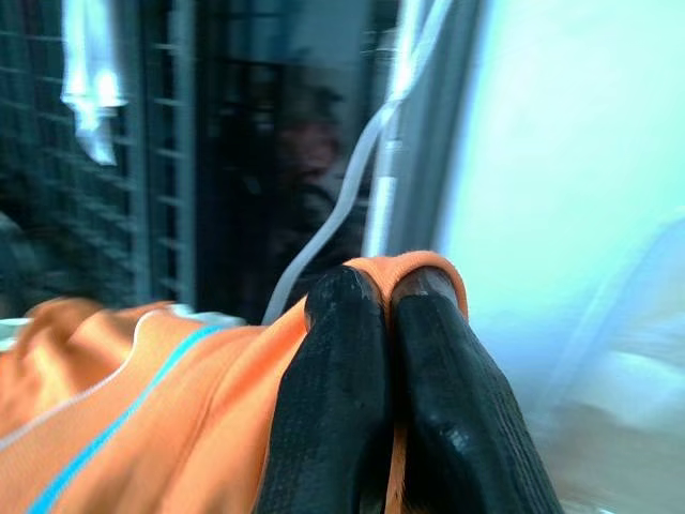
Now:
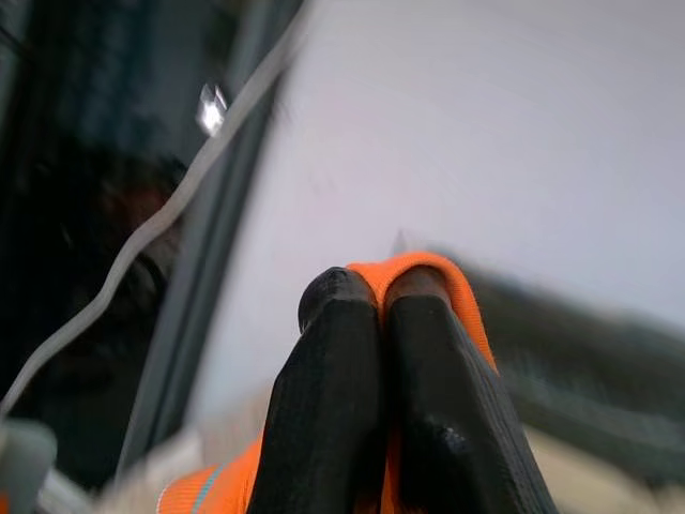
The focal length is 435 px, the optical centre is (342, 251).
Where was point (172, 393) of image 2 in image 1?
hidden
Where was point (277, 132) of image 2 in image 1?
out of view
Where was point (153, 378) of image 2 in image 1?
hidden
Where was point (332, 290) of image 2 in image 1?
on the gripper
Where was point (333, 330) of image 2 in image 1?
on the gripper
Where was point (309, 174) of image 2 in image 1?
out of view
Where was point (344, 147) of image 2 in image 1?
out of view
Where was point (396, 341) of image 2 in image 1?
on the gripper
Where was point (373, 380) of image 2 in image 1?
on the gripper
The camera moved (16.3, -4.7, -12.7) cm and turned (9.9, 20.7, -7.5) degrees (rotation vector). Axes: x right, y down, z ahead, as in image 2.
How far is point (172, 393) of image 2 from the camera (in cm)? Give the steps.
In image 1: hidden, so can't triangulate
Depth by eye ≈ 86.9 cm
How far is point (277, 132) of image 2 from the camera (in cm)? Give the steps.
In image 1: out of view, so can't triangulate
Depth by eye ≈ 82.4 cm
